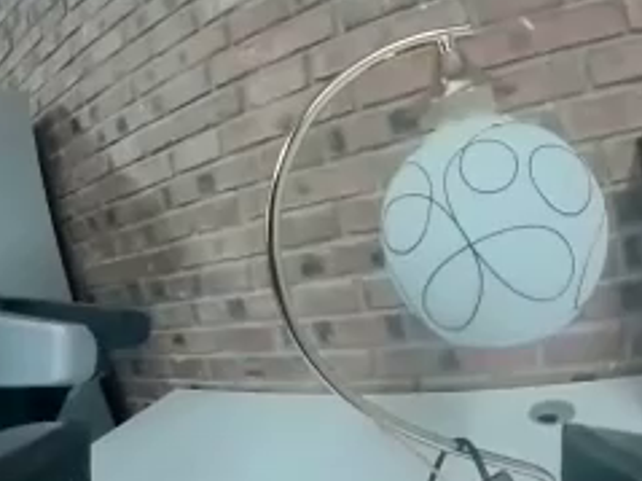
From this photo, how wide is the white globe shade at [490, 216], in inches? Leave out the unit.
4.5
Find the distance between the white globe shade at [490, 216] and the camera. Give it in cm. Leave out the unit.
17.6
